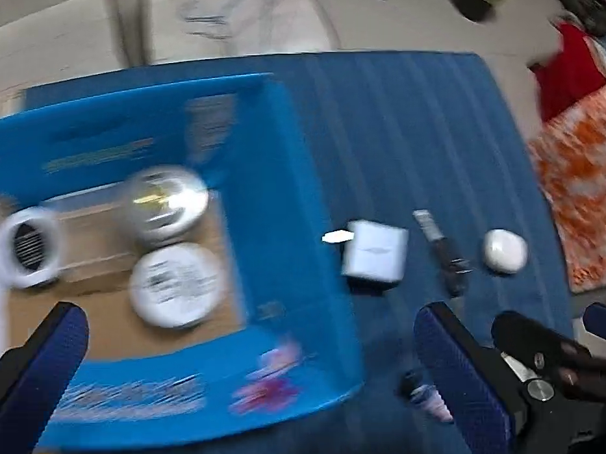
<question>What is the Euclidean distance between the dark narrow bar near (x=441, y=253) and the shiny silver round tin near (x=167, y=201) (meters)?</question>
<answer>The distance is about 0.287 m.</answer>
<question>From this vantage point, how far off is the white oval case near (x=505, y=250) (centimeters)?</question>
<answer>That's 37.2 cm.</answer>
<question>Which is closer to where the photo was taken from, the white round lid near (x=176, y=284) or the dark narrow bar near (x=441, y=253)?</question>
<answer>The white round lid, I think.</answer>
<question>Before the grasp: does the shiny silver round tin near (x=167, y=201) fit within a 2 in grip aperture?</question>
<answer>No.</answer>
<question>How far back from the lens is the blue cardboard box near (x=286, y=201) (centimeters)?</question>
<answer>30.0 cm, roughly.</answer>
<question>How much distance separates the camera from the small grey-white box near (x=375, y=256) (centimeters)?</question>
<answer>Estimated at 35.7 cm.</answer>
